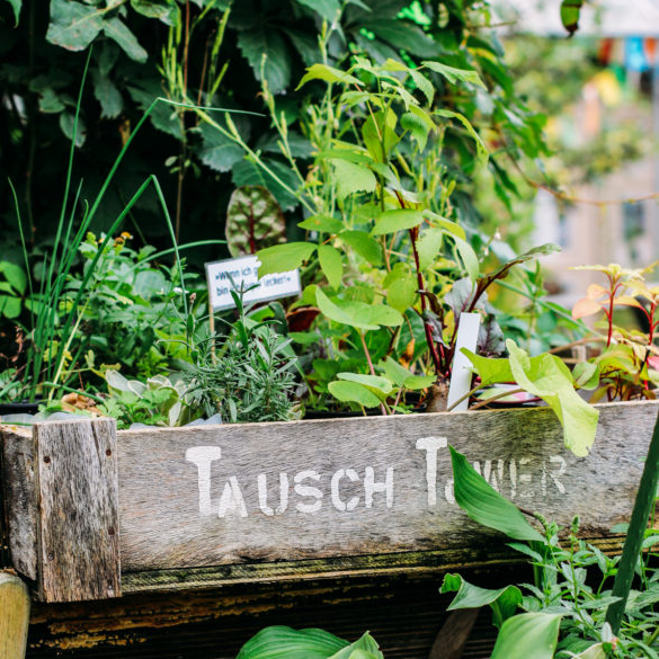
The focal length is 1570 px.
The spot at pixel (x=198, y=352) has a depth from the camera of 6.2 feet.
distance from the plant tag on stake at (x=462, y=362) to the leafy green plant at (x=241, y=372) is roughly 0.9 feet
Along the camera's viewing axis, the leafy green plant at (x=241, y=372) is 5.9 feet out.
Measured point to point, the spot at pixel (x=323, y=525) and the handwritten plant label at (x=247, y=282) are 1.5 feet apart.
